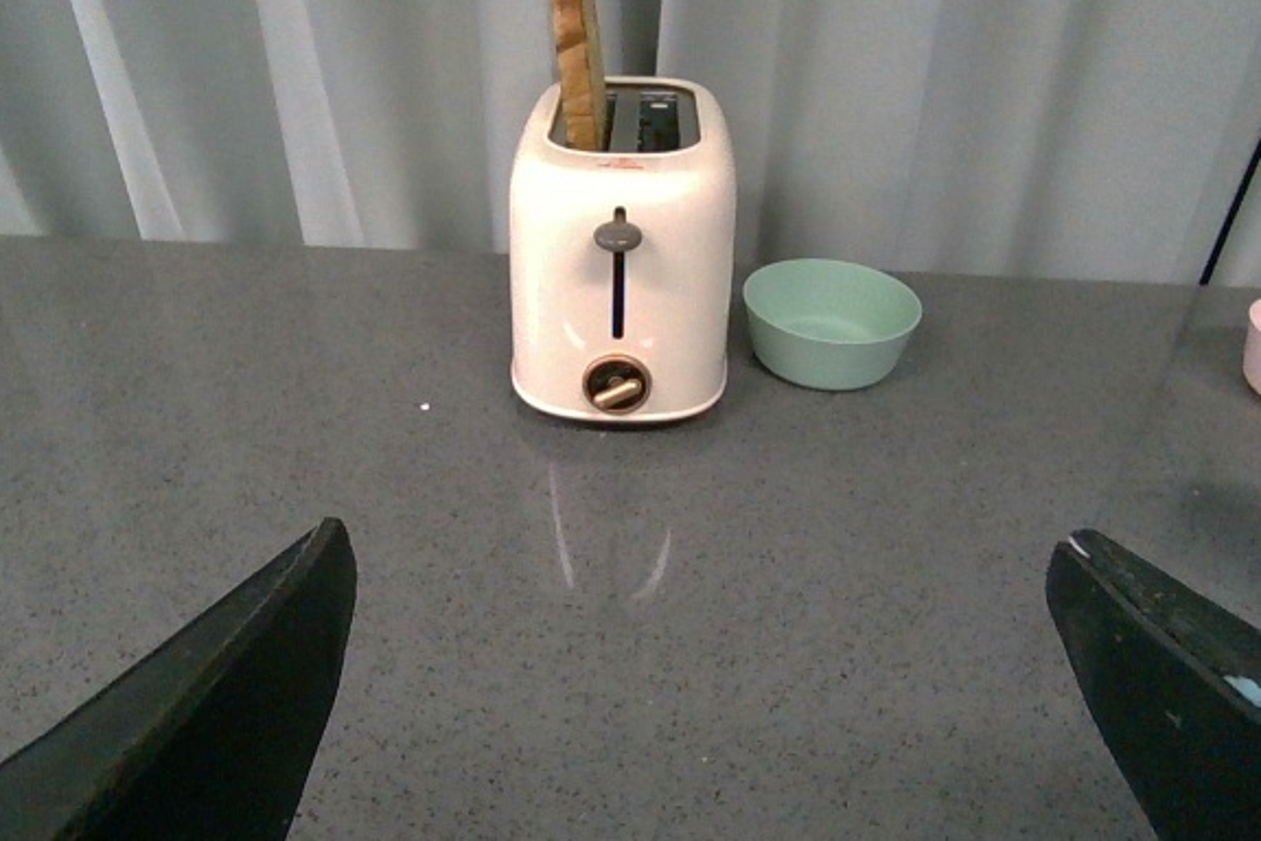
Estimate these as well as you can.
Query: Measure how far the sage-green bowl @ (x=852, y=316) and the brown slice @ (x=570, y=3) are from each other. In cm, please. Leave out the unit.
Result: 30.3
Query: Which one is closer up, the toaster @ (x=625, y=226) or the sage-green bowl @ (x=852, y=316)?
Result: toaster
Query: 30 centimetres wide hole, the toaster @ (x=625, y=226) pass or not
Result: yes
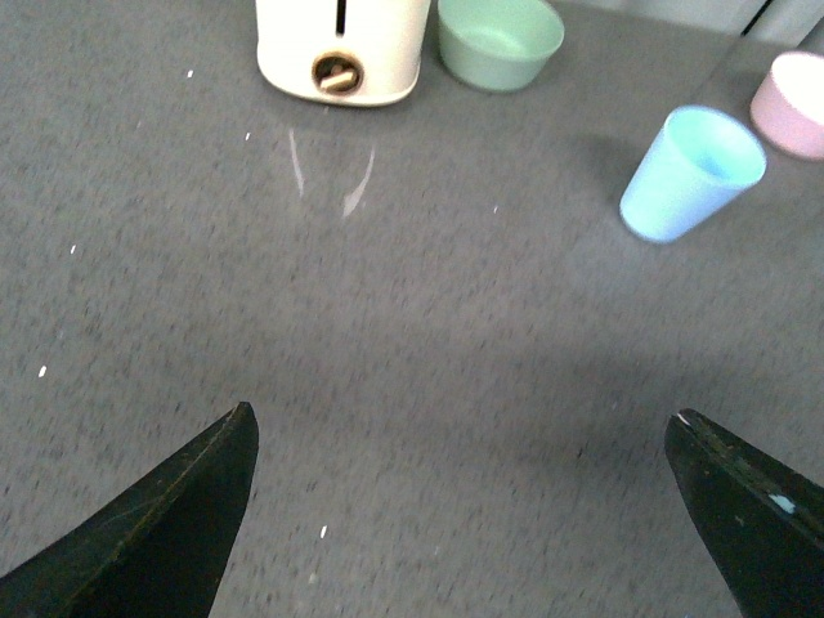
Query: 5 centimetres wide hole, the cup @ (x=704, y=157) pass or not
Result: no
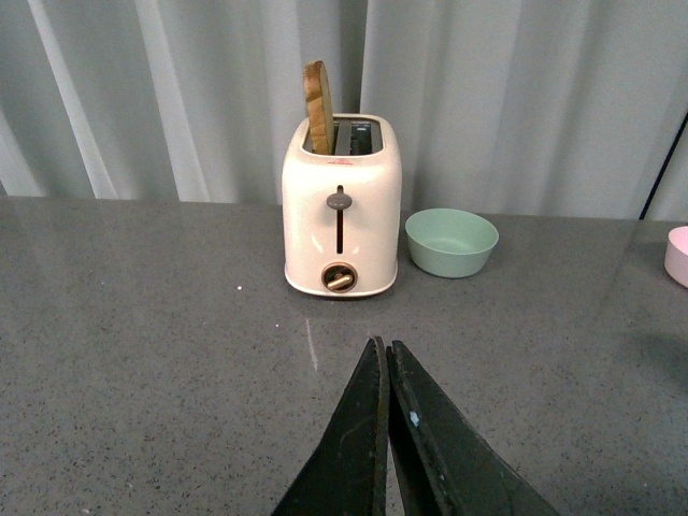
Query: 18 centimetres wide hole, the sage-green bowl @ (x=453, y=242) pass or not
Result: yes
